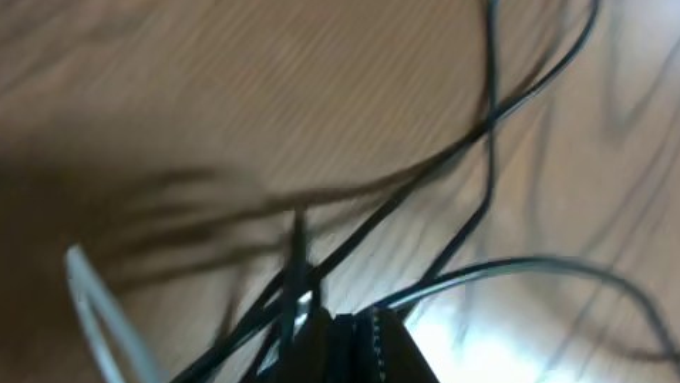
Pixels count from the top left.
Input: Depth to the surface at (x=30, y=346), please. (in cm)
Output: I'd estimate 17.1 centimeters.
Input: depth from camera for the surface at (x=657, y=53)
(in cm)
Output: Estimated at 27.7 centimeters.
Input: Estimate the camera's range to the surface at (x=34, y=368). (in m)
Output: Maybe 0.170 meters.
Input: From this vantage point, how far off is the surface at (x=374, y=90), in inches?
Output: 8.7 inches.
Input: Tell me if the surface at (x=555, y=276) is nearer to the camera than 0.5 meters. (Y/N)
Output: Y
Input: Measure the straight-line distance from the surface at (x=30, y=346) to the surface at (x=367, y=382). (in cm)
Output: ~15.2 centimeters
